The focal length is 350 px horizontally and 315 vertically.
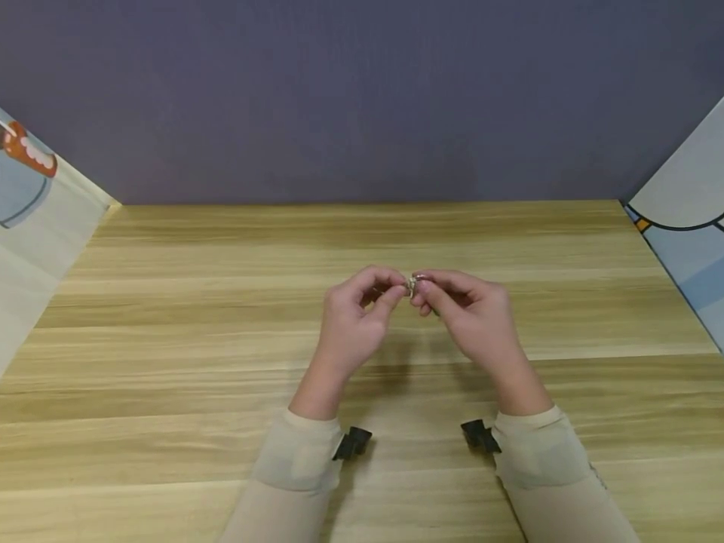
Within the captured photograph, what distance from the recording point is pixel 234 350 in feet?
1.669

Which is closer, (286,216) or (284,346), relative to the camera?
(284,346)

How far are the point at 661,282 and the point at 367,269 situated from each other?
20.98 inches

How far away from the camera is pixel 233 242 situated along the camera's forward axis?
63.8cm

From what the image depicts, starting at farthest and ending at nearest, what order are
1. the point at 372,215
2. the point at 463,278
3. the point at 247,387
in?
the point at 372,215 → the point at 247,387 → the point at 463,278

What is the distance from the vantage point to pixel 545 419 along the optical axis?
31.1 centimetres

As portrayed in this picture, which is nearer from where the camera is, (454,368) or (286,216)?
(454,368)

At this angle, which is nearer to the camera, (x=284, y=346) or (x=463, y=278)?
(x=463, y=278)

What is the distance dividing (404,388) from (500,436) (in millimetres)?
154

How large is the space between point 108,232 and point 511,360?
0.704 meters

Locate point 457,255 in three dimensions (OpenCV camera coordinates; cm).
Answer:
(16.8, -3.2, 61.0)

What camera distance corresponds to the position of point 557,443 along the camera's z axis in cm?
29.8

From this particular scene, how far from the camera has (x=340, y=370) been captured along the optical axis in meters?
0.339

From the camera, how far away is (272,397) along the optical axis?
1.522 ft

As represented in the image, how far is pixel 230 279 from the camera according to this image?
589 millimetres

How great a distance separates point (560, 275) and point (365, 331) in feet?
1.334

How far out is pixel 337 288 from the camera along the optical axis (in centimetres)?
34.9

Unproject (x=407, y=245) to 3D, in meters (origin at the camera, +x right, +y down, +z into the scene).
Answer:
(0.082, -0.053, 0.629)

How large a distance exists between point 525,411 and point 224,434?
351 millimetres

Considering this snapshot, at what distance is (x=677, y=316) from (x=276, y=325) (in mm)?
618

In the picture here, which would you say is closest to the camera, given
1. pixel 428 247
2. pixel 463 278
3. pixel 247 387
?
pixel 463 278

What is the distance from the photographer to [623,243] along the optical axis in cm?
60.9

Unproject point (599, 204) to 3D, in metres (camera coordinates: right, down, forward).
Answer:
(0.482, -0.151, 0.679)
